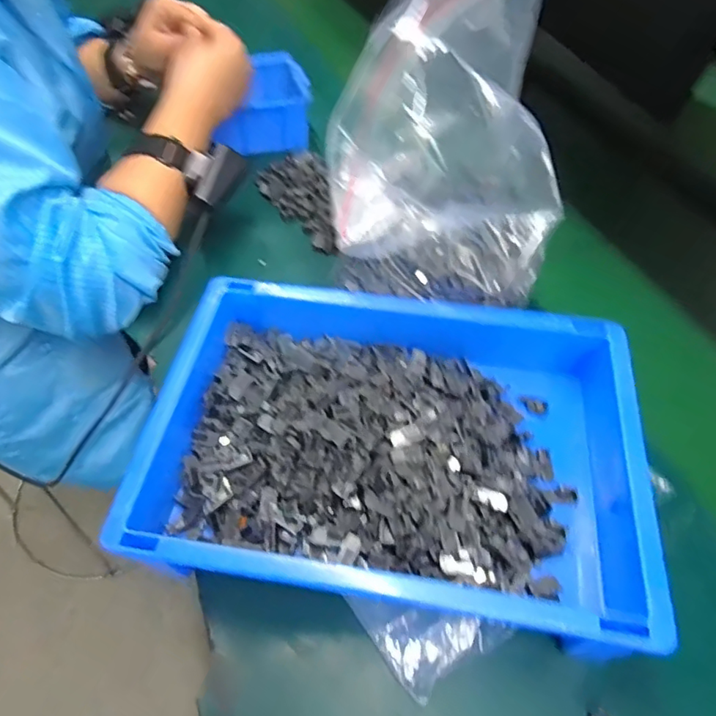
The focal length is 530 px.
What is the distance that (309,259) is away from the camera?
21.44 inches

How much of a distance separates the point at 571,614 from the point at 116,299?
0.404 metres

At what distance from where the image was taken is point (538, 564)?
34.4 centimetres

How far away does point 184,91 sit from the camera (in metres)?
0.499

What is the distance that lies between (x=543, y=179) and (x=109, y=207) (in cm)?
34.5

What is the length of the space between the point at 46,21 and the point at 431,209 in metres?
0.448

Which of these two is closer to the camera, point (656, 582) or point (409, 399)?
point (656, 582)

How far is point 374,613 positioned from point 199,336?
0.719 feet

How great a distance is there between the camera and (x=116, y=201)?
446 mm

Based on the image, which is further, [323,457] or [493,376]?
[493,376]

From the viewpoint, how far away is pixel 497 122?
0.351 metres

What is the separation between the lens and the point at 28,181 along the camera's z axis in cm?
38.0

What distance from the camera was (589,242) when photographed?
0.703 meters

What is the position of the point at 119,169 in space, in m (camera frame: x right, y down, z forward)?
(-0.215, -0.170, 0.470)

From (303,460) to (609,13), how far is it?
24.30 inches

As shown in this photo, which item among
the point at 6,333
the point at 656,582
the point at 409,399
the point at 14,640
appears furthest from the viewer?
the point at 14,640

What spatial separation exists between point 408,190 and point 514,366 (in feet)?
0.536

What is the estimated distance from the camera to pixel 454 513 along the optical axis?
1.103ft

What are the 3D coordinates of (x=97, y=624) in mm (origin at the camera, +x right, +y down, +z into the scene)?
(-481, 490, 985)

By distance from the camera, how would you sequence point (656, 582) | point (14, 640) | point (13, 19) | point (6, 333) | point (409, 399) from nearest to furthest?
point (656, 582) < point (409, 399) < point (13, 19) < point (6, 333) < point (14, 640)

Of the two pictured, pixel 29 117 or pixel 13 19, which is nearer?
pixel 29 117

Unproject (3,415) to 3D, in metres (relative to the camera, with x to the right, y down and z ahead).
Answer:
(-0.399, 0.065, 0.589)

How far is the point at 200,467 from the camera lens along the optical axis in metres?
0.373
